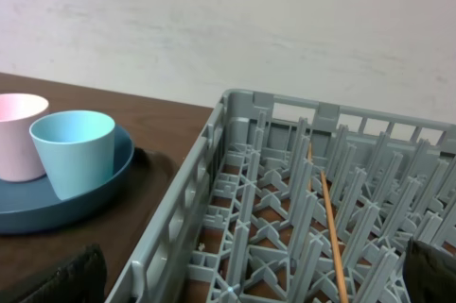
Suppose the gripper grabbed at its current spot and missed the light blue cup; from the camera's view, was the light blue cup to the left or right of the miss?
Left.

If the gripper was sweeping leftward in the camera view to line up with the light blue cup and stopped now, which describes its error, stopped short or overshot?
Stopped short.

